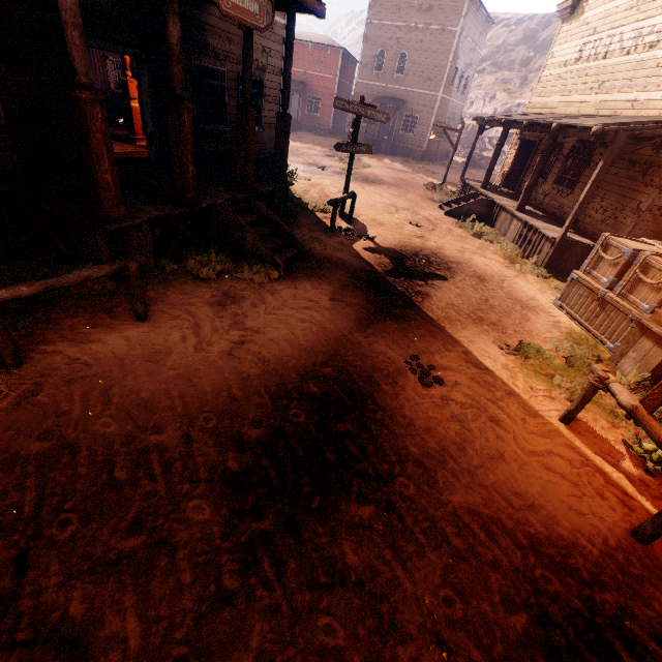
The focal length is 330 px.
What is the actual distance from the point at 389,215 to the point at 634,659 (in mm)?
12010

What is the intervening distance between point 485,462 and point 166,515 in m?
3.36

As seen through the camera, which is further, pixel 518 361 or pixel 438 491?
pixel 518 361

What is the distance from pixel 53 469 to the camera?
298 centimetres

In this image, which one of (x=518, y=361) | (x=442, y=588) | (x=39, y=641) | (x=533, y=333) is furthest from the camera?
(x=533, y=333)

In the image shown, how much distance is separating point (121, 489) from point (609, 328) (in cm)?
838

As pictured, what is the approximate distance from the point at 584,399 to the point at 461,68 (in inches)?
1350

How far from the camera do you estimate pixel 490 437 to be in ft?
13.6

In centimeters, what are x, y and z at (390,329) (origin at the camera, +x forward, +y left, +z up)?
(586, -105, 3)

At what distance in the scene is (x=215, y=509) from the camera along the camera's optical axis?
2934 mm

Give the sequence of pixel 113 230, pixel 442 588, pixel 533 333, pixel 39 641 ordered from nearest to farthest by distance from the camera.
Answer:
pixel 39 641 < pixel 442 588 < pixel 113 230 < pixel 533 333

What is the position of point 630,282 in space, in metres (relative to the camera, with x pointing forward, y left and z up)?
(6.39, -5.78, 0.93)

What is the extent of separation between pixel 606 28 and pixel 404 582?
58.7ft

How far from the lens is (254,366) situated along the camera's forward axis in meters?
4.50

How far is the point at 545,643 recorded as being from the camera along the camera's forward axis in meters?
2.54

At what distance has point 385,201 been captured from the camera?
1440 cm

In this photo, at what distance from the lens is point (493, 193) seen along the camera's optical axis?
573 inches

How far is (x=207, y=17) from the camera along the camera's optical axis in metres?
8.55

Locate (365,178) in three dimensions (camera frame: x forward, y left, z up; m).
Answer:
(18.36, -1.92, 8.46)

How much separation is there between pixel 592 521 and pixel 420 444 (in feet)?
6.06

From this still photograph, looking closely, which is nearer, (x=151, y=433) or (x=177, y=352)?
(x=151, y=433)

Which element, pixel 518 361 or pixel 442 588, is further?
pixel 518 361

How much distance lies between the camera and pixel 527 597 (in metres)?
2.77
